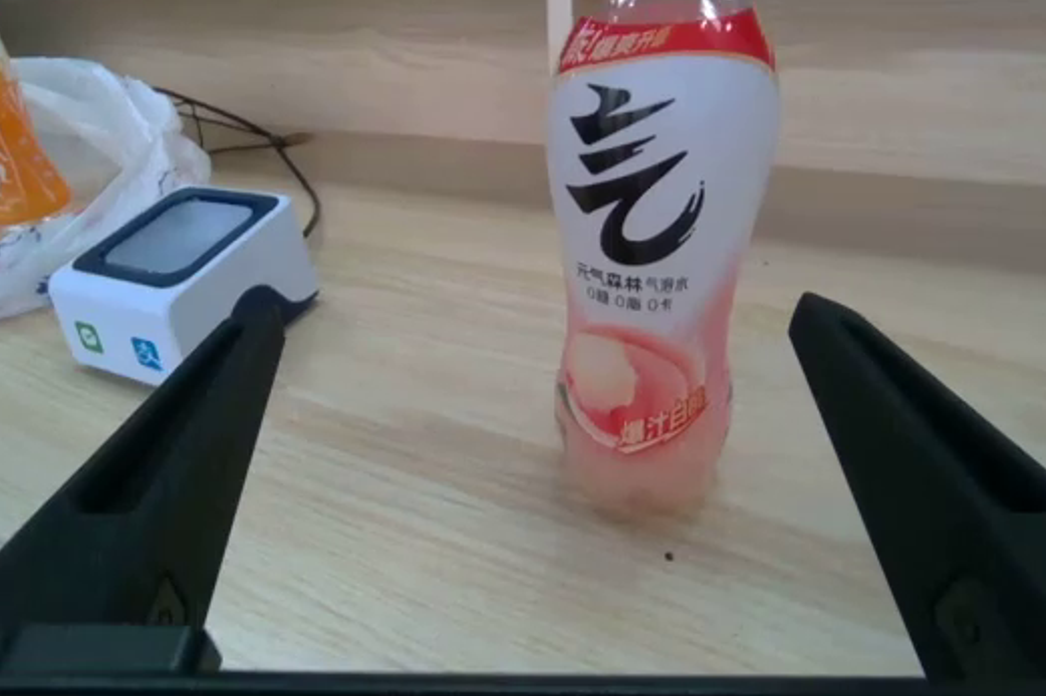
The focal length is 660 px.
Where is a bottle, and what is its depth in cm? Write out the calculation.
Location: (659, 265)
Opposite edges: (563, 250), (745, 250)
Size in pixels = 745 - 563 = 182 px
Actual size: about 5.4 cm
Distance = focal length * actual size / size in pixels = 660 * 5.4 / 182 = 19.6 cm
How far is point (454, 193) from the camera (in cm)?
54.3
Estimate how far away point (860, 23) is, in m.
0.440
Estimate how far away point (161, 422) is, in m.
0.090
